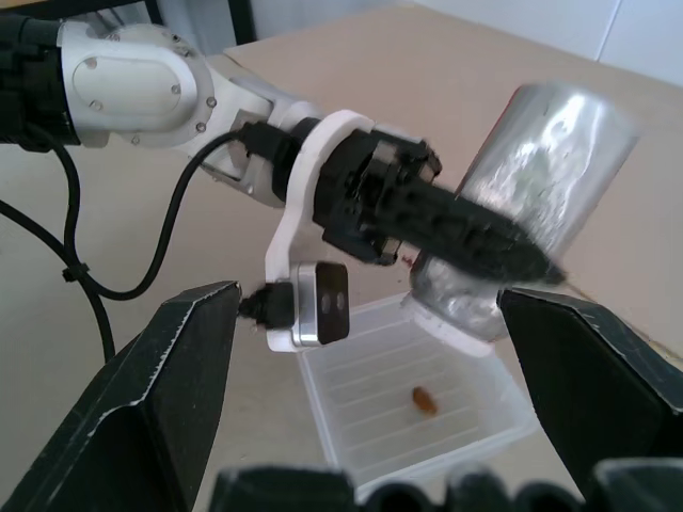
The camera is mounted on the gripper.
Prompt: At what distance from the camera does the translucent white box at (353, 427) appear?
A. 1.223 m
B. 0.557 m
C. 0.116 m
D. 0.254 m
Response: D

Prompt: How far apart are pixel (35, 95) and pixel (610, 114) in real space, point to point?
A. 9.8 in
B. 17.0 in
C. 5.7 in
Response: A

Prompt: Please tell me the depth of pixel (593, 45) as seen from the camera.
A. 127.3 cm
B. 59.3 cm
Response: B

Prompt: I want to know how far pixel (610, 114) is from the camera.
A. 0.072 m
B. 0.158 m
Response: B

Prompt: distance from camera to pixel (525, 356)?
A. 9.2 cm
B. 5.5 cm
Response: A

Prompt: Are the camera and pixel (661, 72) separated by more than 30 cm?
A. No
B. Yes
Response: B

